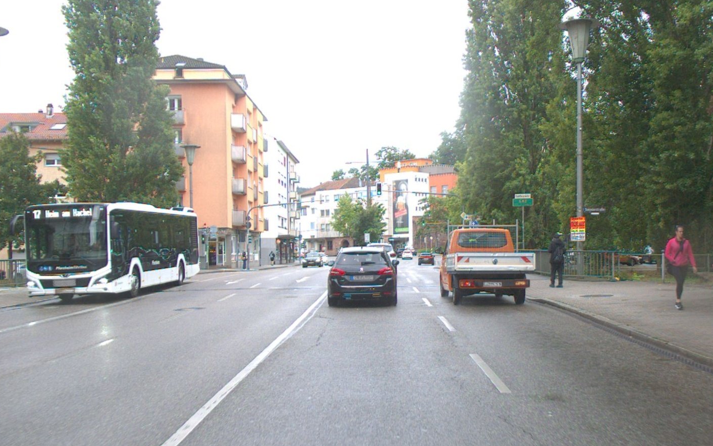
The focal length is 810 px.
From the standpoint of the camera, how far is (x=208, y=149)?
244ft

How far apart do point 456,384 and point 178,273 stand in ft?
81.6

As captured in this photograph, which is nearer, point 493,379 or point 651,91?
point 493,379

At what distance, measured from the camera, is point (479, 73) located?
62.9 m

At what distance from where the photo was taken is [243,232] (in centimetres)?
7908

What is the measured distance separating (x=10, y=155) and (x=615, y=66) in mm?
48341

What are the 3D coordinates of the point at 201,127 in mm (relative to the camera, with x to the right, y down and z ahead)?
(-13974, -8194, 74478)

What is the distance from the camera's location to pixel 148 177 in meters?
62.4

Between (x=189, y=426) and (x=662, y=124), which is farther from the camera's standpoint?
(x=662, y=124)

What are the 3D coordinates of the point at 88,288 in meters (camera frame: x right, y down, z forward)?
(-8.03, 1.88, 24.86)

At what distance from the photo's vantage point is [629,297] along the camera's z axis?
1920cm

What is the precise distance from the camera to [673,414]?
288 inches

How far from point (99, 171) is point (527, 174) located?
3111 centimetres

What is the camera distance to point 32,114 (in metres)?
80.5

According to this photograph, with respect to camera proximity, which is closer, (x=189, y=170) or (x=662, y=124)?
(x=662, y=124)

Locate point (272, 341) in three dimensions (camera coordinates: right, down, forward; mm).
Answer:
(-1371, 1830, 13303)

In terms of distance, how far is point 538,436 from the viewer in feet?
21.3

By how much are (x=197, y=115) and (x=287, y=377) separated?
220 ft

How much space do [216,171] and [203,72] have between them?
28.4ft

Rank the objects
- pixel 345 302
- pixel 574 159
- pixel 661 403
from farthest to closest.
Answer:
pixel 574 159
pixel 345 302
pixel 661 403

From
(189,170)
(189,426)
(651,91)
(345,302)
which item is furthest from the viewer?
(189,170)

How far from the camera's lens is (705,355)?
1071 centimetres

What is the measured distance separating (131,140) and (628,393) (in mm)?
57654
